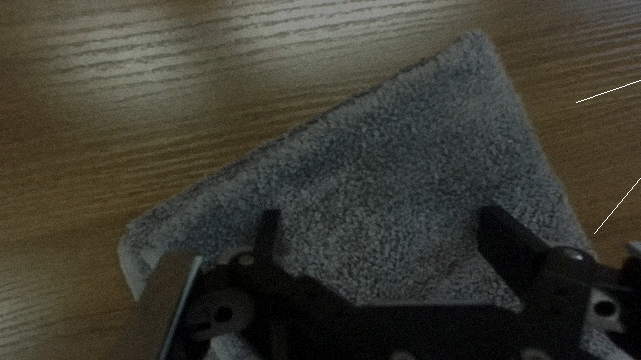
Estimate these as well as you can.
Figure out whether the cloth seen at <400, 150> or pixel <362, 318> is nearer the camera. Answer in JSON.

{"result": "pixel <362, 318>"}

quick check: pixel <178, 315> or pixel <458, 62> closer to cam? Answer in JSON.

{"result": "pixel <178, 315>"}

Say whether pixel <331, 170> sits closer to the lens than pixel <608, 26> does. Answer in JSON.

{"result": true}

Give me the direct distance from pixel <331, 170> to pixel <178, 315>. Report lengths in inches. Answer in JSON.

{"result_in": 3.8}

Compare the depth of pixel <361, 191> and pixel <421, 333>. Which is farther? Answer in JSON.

{"result": "pixel <361, 191>"}

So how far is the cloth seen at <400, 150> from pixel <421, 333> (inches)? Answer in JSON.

{"result_in": 3.9}

